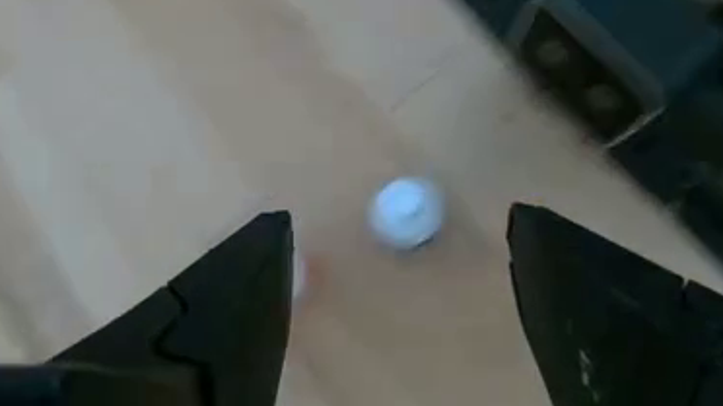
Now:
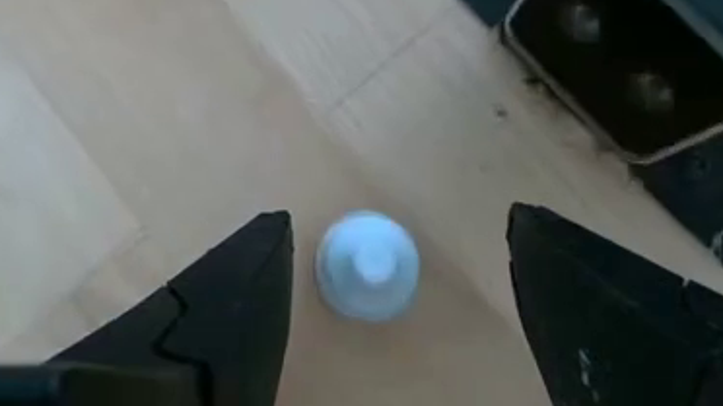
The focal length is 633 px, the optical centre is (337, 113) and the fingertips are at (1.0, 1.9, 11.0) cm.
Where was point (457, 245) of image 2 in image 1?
[476, 201]
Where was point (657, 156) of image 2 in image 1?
[615, 141]
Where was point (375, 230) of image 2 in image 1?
[414, 189]
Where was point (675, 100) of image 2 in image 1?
[618, 104]
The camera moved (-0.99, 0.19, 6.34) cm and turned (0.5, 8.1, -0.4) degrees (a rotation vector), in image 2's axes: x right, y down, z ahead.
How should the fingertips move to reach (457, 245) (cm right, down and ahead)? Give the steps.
Match in image 1: (476, 201)
Lens distortion: small
Corrected for the turn = (476, 201) rotated by (-0.5, -8.1, 0.4) degrees = (384, 205)
Shift in x = 384 - 457 = -73 px
Pixels from centre = 384 - 337 = 47 px
Depth = (focal length × move right - pixels from centre × move ahead) / shift = (633 × (-0.99) - 47 × 6.34) / (-73) = (-626.67 - 297.98) / (-73) = -924.65 / (-73) = 12.7 cm
Right of the camera = (x - centre x) × depth / focal length = (457 - 337) × 12.7 / 633 = 2.4 cm
Down from the camera = (y - centre y) × depth / focal length = (245 - 113) × 12.7 / 633 = 2.6 cm
Offset = (right, down, depth) - fingertips = (2.4, 2.6, 12.7) - (1.0, 1.9, 11.0) = (1.4, 0.7, 1.7) cm
Between the fingers? maybe
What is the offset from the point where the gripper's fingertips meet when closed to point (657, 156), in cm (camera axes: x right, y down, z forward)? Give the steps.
Match in image 1: (615, 141)
Lens distortion: small
Corrected for the turn = (615, 141) rotated by (-0.5, -8.1, 0.4) degrees = (514, 147)
Shift in x = 514 - 657 = -143 px
Pixels from centre = 514 - 337 = 177 px
Depth = (focal length × move right - pixels from centre × move ahead) / shift = (633 × (-0.99) - 177 × 6.34) / (-143) = (-626.67 - 1122.18) / (-143) = -1748.85 / (-143) = 12.2 cm
Right of the camera = (x - centre x) × depth / focal length = (657 - 337) × 12.2 / 633 = 6.2 cm
Down from the camera = (y - centre y) × depth / focal length = (156 - 113) × 12.2 / 633 = 0.8 cm
Offset = (right, down, depth) - fingertips = (6.2, 0.8, 12.2) - (1.0, 1.9, 11.0) = (5.2, -1.1, 1.2) cm
Between the fingers? no
